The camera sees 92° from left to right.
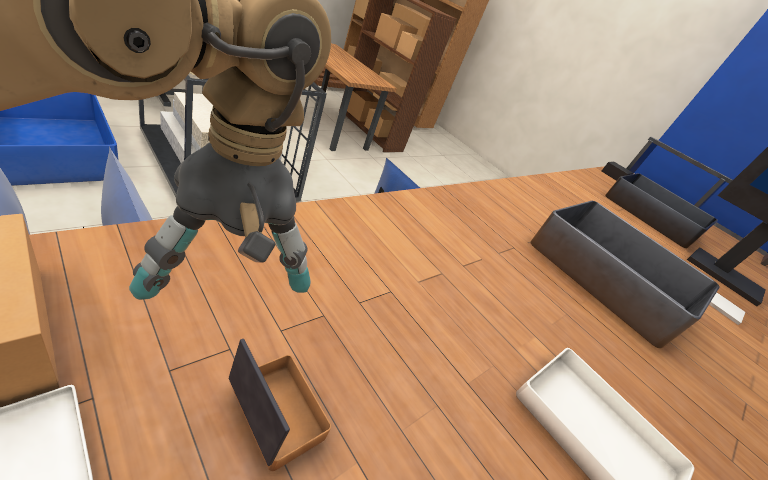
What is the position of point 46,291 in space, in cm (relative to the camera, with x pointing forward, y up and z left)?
(77.1, -10.7, 70.4)

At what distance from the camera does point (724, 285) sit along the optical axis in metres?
2.06

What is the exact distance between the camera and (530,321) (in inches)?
48.62

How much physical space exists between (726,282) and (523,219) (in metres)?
1.27

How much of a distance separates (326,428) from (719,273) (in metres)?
2.44

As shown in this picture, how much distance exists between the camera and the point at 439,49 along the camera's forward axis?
3754mm

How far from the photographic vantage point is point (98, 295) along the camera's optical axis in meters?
0.80

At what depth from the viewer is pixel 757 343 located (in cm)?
165.9

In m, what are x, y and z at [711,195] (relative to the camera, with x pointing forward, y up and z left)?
(2.824, 0.340, -2.501)

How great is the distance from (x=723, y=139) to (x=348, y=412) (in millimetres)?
3727

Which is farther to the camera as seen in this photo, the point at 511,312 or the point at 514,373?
the point at 511,312

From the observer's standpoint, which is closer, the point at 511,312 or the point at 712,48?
the point at 511,312

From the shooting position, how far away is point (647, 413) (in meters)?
1.09

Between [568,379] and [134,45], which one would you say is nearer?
[134,45]

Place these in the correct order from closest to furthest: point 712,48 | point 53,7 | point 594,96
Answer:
point 53,7, point 712,48, point 594,96

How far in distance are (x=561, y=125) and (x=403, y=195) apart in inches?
145.16

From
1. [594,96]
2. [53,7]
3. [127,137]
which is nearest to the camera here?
[53,7]

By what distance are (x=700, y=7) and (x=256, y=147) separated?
475.5 centimetres

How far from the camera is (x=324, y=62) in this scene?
27.7 cm

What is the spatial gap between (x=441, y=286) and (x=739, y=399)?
1.13m

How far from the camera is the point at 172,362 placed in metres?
0.75

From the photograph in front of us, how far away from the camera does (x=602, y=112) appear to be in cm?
409.9

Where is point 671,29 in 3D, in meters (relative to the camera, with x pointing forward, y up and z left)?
(3.550, 2.020, -2.759)
